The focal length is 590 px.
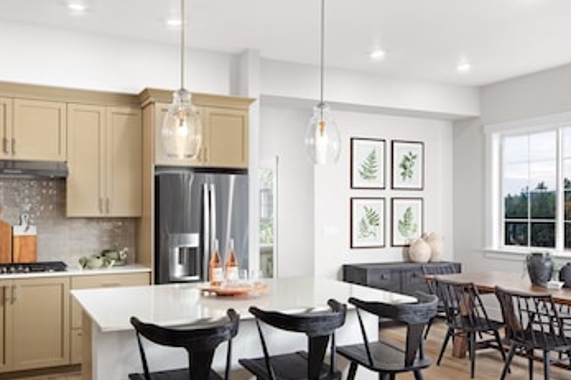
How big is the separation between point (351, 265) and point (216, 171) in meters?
2.36

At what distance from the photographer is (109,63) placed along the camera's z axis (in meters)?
5.40

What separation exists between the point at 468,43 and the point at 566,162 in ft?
6.44

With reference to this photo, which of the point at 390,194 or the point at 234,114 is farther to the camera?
the point at 390,194

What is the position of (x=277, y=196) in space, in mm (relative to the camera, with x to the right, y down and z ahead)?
(-97, 92, 7007)

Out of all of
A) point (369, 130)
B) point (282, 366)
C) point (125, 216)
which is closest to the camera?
point (282, 366)

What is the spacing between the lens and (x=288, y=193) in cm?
707

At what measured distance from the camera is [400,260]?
7.61 metres

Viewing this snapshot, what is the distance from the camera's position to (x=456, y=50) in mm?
5888

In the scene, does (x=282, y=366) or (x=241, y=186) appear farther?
(x=241, y=186)

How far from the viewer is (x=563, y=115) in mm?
6484

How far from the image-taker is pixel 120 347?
290cm

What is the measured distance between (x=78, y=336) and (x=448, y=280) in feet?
10.9

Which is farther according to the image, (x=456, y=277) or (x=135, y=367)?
(x=456, y=277)

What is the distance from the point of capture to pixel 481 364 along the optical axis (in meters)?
5.19

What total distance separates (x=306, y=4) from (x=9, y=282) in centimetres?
313

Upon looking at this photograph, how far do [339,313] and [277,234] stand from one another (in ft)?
14.2

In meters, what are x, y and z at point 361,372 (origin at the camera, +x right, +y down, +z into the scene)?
(0.47, 1.13, 3.57)

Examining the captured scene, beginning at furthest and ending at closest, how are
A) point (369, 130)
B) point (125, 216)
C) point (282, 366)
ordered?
1. point (369, 130)
2. point (125, 216)
3. point (282, 366)

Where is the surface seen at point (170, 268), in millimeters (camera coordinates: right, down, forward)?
(-990, 686, 5055)

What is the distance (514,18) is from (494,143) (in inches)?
104

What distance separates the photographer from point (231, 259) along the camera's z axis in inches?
141

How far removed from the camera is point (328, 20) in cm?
501
